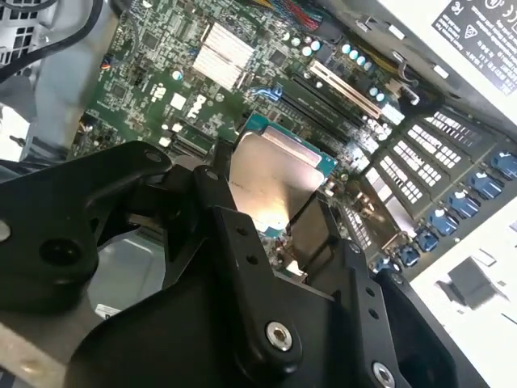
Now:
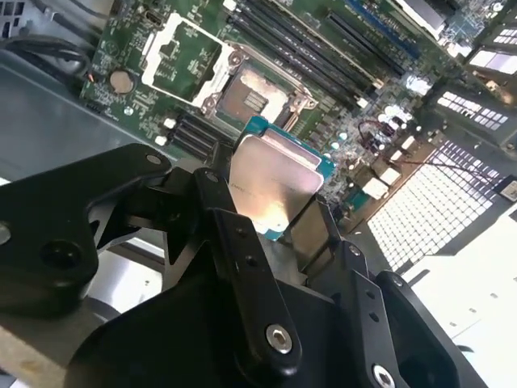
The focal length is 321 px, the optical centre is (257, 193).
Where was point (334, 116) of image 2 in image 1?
hidden
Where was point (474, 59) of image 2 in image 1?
[368, 174]
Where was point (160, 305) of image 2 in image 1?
on the gripper
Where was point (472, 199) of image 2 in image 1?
hidden
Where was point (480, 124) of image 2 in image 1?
[358, 240]
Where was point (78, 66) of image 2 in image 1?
hidden
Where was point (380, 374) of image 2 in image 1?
on the gripper
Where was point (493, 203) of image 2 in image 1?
hidden
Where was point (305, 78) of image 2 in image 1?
hidden
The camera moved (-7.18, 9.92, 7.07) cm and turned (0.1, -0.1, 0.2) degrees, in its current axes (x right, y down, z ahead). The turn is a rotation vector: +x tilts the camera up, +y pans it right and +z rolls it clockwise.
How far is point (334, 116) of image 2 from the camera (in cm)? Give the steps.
Match in image 1: hidden, so can't triangulate
Depth ≈ 31.7 cm
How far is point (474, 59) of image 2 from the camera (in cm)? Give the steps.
Match in image 1: (368, 174)
Lens distortion: small
With the camera's turn undone = (368, 174) rotated by (-0.1, 0.1, -0.2) degrees = (369, 174)
Parallax in y = 174 - 59 = 115 px
Pixels from centre = 174 - 193 = -19 px
Depth = (focal length · move down - pixels from centre · move ahead) / parallax = (321 · 9.92 - (-19) · 7.07) / 115 = (3184.32 - (-134.33)) / 115 = 3318.65 / 115 = 28.9 cm
